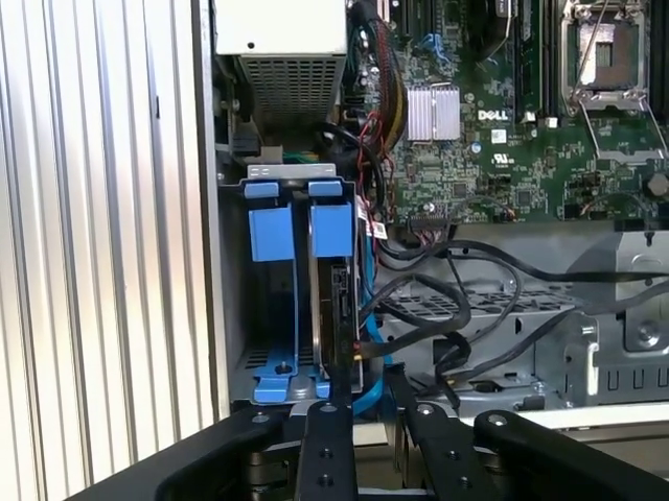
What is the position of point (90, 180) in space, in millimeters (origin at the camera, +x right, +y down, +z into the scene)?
(-201, -63, 340)

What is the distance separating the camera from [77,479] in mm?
350

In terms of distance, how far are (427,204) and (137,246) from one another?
24.7 cm

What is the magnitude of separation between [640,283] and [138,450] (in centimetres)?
41.5

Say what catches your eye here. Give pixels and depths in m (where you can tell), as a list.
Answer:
- blue cable [370, 329]
- disk [340, 307]: 0.217 m

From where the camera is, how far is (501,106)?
0.351 meters

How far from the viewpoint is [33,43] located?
33.0 cm

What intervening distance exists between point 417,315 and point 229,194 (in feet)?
0.511

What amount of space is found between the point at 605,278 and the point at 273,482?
28.1 cm

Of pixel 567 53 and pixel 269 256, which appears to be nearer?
pixel 269 256

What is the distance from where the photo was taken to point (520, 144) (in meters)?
0.355

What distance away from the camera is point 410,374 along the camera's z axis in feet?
0.902

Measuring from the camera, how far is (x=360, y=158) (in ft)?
0.863

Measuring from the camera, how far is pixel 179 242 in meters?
0.352

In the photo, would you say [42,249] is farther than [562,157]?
No

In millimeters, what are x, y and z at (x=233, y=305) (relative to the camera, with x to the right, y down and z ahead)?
(-60, 30, 248)

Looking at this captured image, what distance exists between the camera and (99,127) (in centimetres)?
33.9
